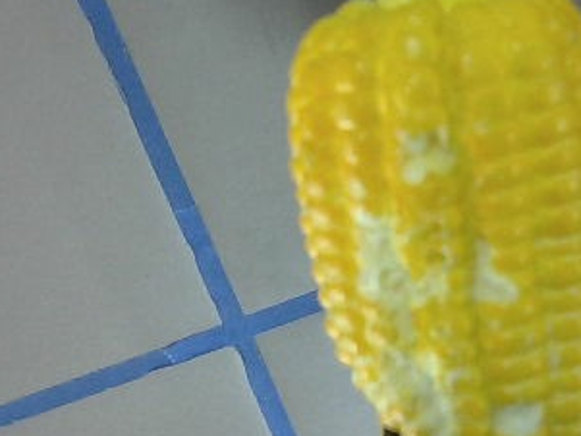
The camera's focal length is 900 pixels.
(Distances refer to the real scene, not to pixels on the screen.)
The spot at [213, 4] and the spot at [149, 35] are 2.8 centimetres apart.
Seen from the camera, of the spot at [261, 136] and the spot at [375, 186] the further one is the spot at [261, 136].
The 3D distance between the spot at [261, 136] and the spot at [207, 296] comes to 7.6 centimetres.
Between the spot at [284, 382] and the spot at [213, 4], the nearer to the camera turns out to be the spot at [213, 4].
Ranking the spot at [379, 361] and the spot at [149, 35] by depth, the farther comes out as the spot at [149, 35].
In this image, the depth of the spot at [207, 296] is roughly 40.7 centimetres.
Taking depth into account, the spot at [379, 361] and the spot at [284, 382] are 29.6 centimetres apart.
